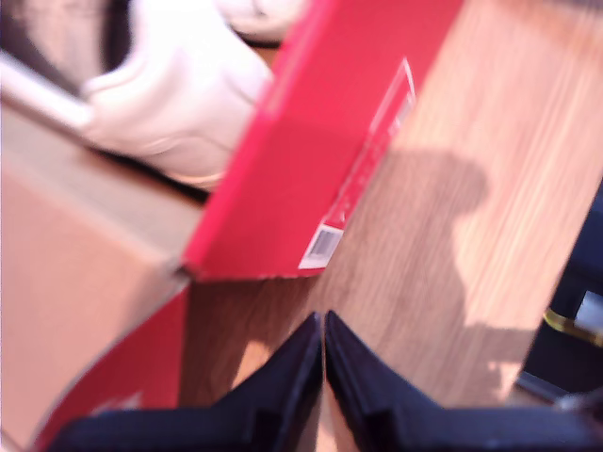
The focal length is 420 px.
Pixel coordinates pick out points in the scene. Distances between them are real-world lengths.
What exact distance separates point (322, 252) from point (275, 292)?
4.4cm

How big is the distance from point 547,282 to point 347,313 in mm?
89

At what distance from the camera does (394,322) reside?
0.201 metres

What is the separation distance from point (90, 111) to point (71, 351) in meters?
0.083

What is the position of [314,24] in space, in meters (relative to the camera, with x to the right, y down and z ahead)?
(0.000, -0.048, 0.098)

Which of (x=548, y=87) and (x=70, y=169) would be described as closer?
(x=70, y=169)

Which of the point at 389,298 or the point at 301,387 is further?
the point at 389,298

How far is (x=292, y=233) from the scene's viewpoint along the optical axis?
5.67 inches

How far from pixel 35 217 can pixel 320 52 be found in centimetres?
9.6

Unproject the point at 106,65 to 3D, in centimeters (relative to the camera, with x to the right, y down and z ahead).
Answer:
(-9.6, -7.9, 20.0)

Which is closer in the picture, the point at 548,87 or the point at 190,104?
the point at 190,104

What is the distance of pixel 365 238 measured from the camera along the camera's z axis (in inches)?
8.18

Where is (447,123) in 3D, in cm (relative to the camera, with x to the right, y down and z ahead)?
(6.3, -5.2, 20.0)

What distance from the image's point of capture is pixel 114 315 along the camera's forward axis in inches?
4.86

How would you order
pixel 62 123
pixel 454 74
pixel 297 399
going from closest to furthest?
pixel 297 399
pixel 62 123
pixel 454 74

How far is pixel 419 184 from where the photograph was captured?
202 millimetres

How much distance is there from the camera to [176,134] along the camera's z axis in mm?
156

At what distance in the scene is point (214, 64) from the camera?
0.493ft

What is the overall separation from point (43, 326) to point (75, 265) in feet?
0.137

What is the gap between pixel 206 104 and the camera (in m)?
0.154

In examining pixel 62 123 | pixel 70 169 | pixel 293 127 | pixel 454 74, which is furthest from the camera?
pixel 454 74

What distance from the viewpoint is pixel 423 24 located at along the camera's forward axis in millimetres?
162

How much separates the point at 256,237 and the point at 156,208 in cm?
4.6
